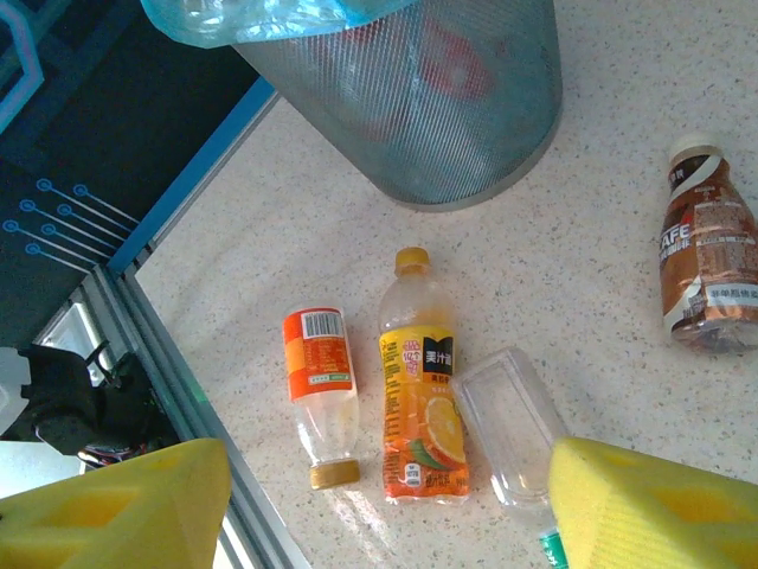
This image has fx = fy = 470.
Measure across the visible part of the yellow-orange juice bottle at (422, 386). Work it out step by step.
Physical size ~ 20.2 cm
Opposite edges: (419, 248), (426, 499)
Size in pixels = sqrt((426 - 419)**2 + (499 - 248)**2) = 251 px
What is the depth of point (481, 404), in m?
0.31
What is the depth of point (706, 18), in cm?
40.5
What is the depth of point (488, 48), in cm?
31.3
